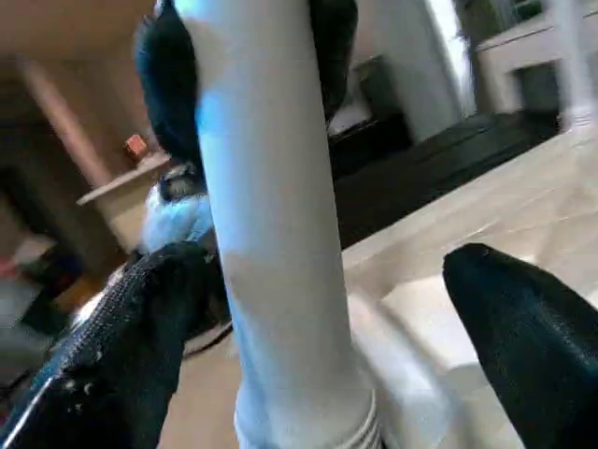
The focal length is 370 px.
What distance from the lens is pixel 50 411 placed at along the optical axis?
0.165ft

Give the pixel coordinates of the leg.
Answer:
(280, 281)

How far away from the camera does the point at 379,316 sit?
0.350 metres
